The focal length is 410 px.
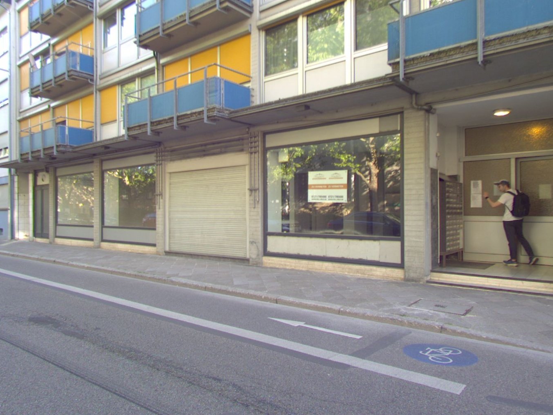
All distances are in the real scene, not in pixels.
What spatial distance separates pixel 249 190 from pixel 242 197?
1.55 ft

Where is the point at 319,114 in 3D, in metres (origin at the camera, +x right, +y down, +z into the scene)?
(0.96, -2.06, 9.43)

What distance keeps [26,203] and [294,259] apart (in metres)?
17.1

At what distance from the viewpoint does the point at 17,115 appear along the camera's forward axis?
20.0m

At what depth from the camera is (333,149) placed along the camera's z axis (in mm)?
10482

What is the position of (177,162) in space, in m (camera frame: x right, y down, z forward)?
(-3.10, -1.37, 12.52)

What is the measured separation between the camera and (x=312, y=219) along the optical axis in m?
20.8

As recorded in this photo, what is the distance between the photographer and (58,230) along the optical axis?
17.4 metres

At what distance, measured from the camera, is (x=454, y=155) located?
991 cm

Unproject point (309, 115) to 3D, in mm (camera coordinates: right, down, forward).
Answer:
(750, -2076, 9533)

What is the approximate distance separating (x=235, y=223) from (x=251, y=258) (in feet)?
3.65

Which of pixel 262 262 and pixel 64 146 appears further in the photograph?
pixel 64 146

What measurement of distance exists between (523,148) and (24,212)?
21432 millimetres

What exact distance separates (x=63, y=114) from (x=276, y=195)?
1185cm

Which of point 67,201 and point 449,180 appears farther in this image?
point 67,201

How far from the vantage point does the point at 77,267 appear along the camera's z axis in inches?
453

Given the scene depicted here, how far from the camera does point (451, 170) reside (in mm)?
9914

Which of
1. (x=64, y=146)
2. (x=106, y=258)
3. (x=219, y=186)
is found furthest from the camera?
(x=64, y=146)

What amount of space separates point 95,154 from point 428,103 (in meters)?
12.0

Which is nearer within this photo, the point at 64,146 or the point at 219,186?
the point at 219,186

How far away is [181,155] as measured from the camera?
12349 millimetres

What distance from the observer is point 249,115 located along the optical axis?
9.47 meters

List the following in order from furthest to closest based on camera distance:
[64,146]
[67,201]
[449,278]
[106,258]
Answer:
[67,201] > [64,146] > [106,258] > [449,278]
